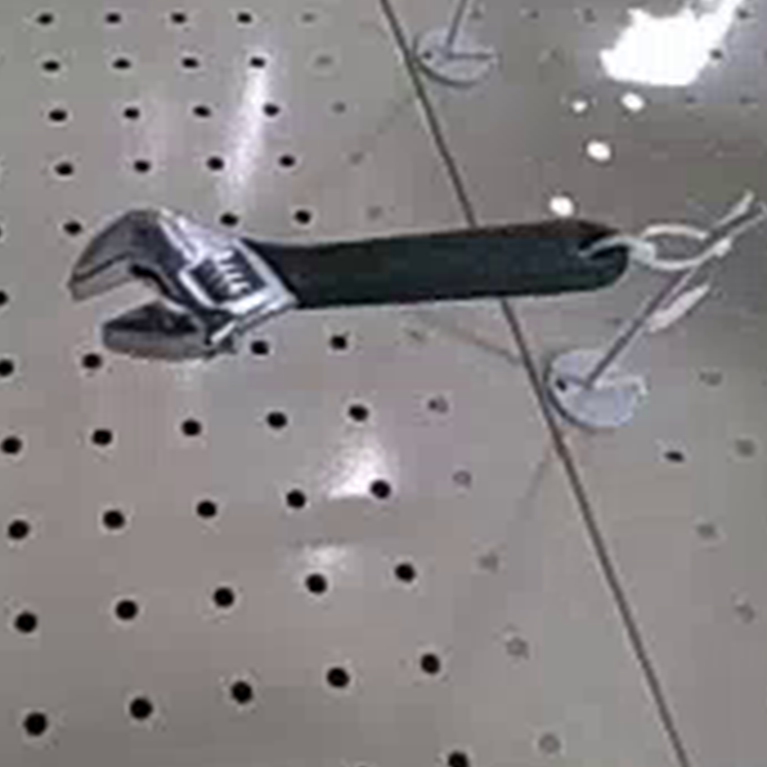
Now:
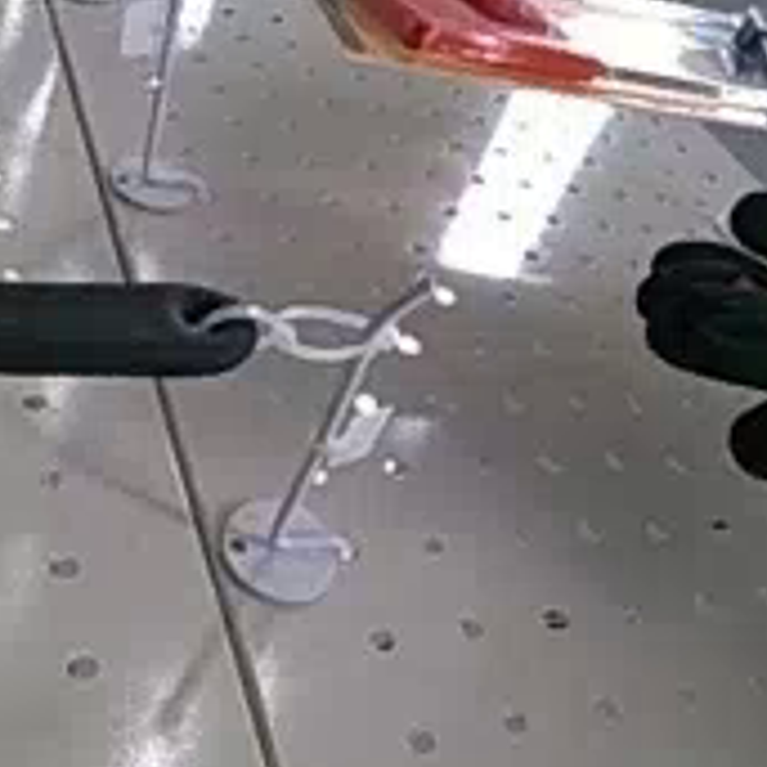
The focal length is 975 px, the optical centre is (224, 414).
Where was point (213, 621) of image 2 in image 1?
[547, 442]
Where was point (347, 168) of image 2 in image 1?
[619, 16]
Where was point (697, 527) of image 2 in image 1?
out of view
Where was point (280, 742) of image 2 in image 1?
[605, 530]
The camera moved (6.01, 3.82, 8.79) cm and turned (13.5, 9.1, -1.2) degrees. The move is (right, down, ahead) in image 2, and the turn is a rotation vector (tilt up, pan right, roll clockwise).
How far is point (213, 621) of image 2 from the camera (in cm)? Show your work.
Match in image 1: (547, 442)
Lens distortion: small
With the camera's turn undone = (547, 442) rotated by (-13.5, -9.1, 1.2) degrees = (387, 678)
Shift in x = 387 - 213 = 174 px
Pixels from centre = 387 - 224 = 163 px
Depth = (focal length * move right - pixels from centre * move ahead) / shift = (975 * 6.01 - 163 * 8.79) / 174 = (5859.75 - 1432.77) / 174 = 4426.98 / 174 = 25.4 cm
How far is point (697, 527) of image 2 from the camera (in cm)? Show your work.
Match in image 1: out of view, so can't triangulate
Estimated depth ≈ 32.9 cm
